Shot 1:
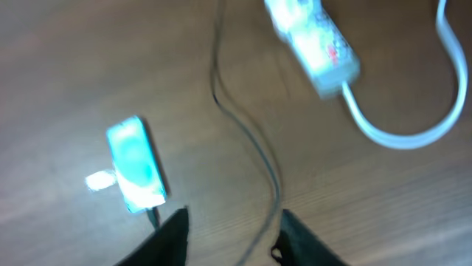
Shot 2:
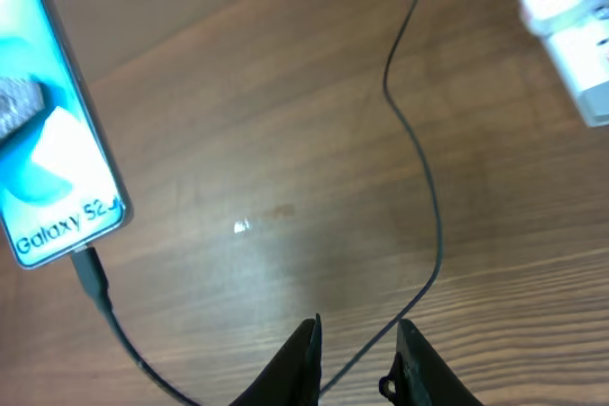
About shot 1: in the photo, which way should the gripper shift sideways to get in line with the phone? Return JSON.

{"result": "left"}

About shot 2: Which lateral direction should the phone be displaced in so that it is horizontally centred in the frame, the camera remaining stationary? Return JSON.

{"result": "right"}

